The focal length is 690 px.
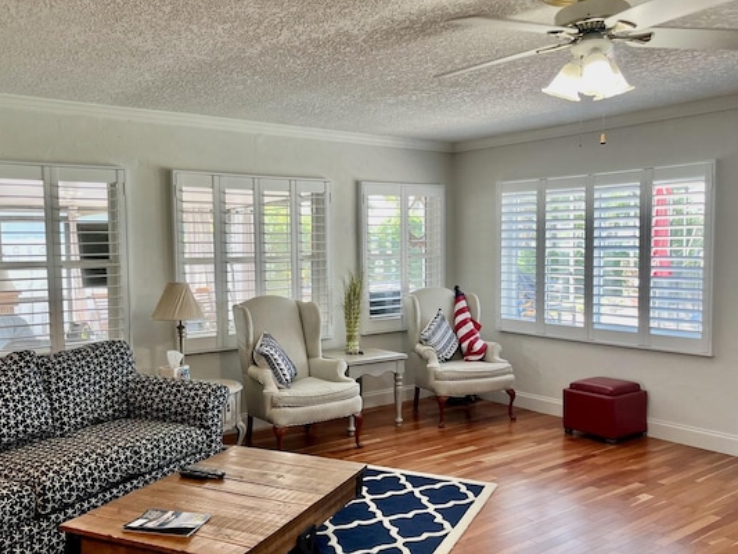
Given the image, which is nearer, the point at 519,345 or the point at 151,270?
the point at 151,270

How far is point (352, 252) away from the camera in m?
6.14

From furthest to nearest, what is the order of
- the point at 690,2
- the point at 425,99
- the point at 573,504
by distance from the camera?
the point at 425,99
the point at 573,504
the point at 690,2

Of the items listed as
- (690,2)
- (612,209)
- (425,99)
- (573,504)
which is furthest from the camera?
(612,209)

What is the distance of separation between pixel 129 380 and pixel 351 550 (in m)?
1.76

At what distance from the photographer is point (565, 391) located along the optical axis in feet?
17.8

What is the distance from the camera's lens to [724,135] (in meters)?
4.89

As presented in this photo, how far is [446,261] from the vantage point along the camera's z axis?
6828mm

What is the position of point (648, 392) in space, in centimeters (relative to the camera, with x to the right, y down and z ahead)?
(213, 88, 534)

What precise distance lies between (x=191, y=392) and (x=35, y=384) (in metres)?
0.83

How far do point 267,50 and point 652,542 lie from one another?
3072 millimetres

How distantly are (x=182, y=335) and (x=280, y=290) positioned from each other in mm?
977

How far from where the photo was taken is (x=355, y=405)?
503 centimetres

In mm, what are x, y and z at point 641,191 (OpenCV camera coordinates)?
(2054, -640, 5319)

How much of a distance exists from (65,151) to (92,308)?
3.49ft

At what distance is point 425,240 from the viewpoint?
21.8 ft

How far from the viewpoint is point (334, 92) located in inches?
174

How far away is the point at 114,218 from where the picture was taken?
4.80 metres

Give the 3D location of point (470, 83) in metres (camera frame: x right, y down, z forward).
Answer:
(0.61, -1.17, 4.24)

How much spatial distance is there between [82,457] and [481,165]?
4.57 metres

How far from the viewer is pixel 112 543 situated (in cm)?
246

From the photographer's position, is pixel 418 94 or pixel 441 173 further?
pixel 441 173

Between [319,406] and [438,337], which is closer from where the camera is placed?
[319,406]
